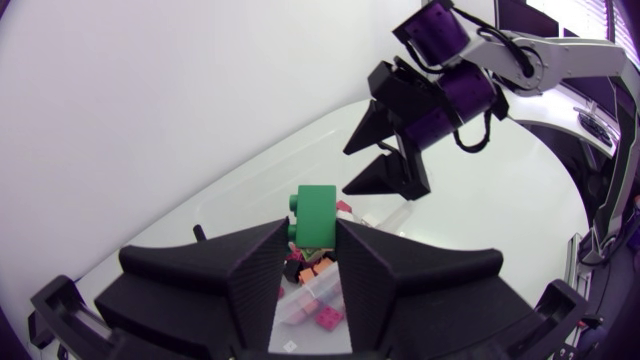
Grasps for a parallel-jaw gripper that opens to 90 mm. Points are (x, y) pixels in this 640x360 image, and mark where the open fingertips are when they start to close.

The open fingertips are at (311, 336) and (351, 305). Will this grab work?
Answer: Yes

